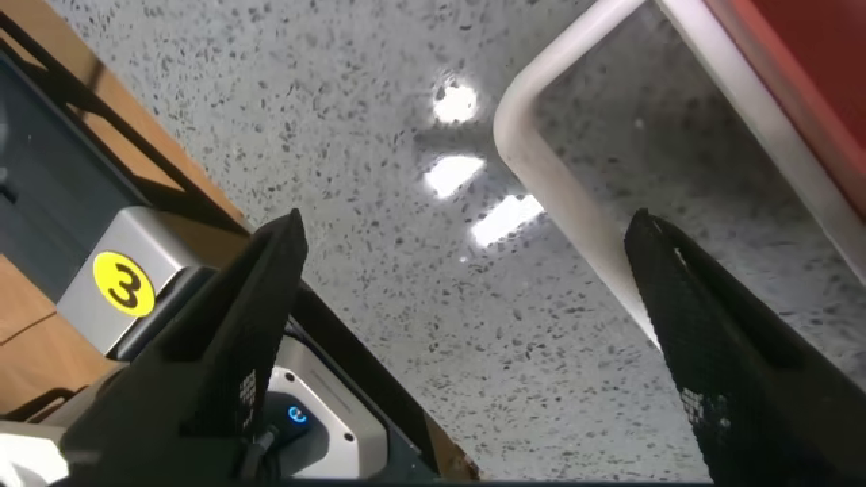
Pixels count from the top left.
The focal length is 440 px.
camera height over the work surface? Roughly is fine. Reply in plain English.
The camera is 15 cm above the work surface.
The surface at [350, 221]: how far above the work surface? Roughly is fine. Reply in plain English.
The surface at [350, 221] is 0 cm above the work surface.
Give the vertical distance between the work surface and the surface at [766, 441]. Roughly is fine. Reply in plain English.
Relative to the work surface, the height of the surface at [766, 441] is 8 cm.
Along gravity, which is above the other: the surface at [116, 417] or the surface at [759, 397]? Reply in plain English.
Of the surface at [116, 417] and the surface at [759, 397], the surface at [116, 417] is higher.
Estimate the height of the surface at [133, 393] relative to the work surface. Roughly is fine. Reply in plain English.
The surface at [133, 393] is 12 cm above the work surface.
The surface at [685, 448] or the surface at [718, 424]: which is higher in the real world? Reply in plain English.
Of the surface at [685, 448] and the surface at [718, 424], the surface at [718, 424] is higher.
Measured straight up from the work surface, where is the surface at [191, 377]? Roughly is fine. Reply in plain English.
Relative to the work surface, the height of the surface at [191, 377] is 11 cm.
